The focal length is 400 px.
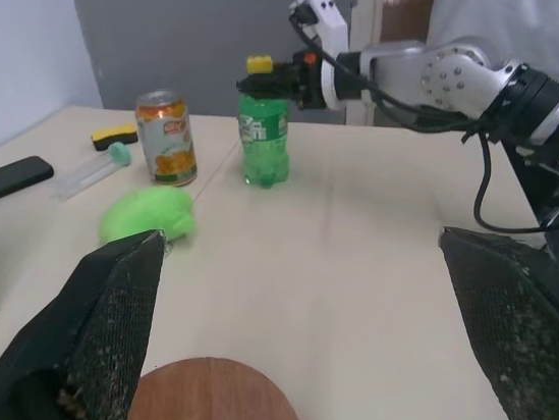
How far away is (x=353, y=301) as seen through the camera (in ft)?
1.168

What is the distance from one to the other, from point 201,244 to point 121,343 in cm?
36.6

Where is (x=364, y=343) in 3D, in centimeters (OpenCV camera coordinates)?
(6.7, 10.6, 32.1)

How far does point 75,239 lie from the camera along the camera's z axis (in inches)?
17.66

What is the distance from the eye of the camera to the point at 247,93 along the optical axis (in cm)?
44.7

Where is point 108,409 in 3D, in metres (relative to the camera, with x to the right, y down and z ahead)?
(-0.028, 0.033, 0.066)

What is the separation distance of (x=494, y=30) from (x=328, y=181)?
19.60 inches

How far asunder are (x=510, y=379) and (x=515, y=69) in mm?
317

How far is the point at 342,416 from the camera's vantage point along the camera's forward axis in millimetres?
273

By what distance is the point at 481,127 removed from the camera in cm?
34.1

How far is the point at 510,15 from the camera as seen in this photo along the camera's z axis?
2.357 feet

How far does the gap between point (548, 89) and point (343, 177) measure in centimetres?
25.5

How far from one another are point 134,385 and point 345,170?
485mm

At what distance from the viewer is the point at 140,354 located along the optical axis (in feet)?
0.267

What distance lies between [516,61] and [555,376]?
13.07 inches

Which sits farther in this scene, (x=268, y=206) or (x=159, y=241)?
(x=268, y=206)

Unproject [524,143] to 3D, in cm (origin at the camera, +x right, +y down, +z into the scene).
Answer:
(20.0, -5.4, 32.7)

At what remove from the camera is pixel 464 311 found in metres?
0.093

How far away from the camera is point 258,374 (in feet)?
0.947

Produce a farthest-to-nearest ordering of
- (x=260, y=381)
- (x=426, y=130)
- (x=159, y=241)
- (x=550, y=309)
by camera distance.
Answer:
(x=426, y=130) → (x=260, y=381) → (x=159, y=241) → (x=550, y=309)

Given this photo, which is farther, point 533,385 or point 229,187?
point 229,187

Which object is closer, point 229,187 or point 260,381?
point 260,381

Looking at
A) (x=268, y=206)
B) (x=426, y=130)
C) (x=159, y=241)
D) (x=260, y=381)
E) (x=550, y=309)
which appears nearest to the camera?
(x=550, y=309)
